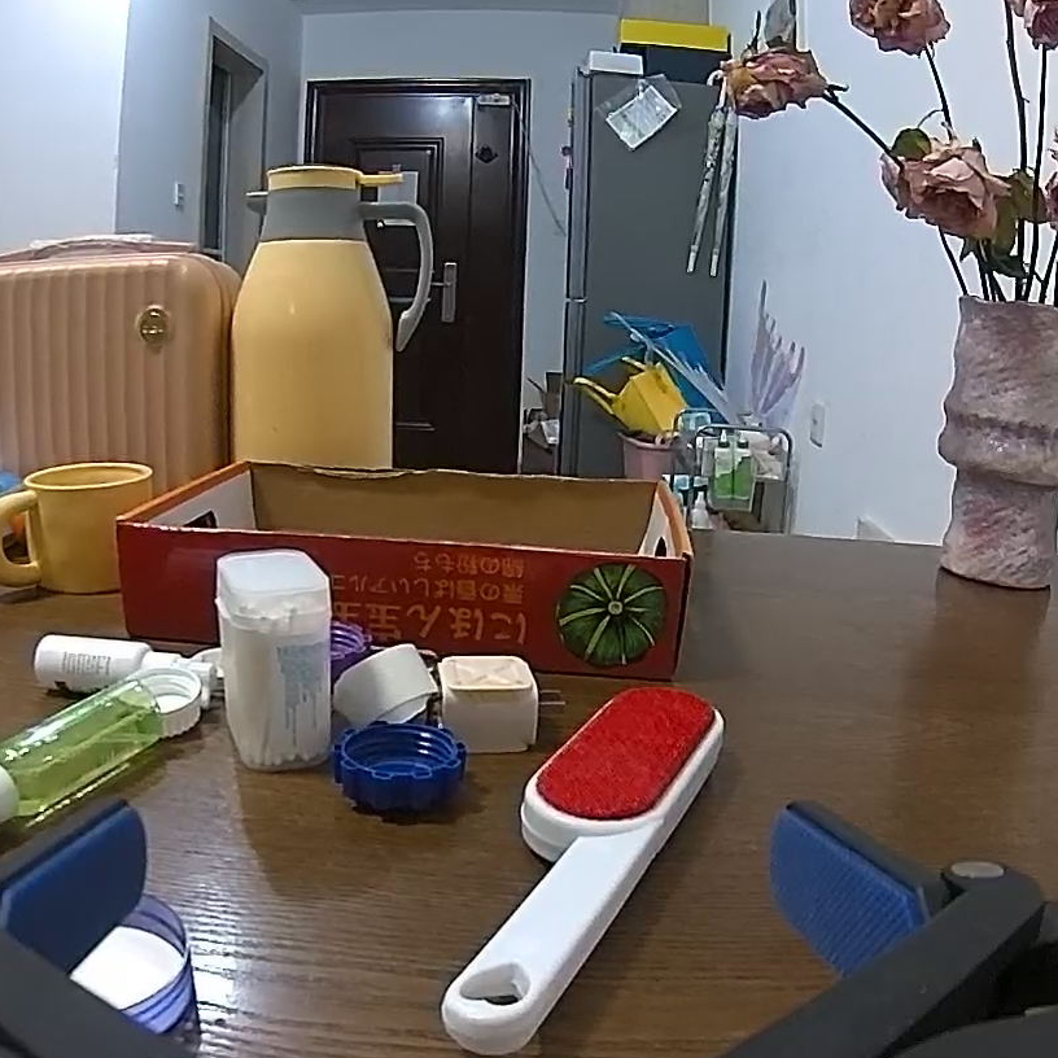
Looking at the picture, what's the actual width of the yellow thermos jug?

approx. 15.0cm

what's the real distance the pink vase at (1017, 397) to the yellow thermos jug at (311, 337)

approx. 57.0cm

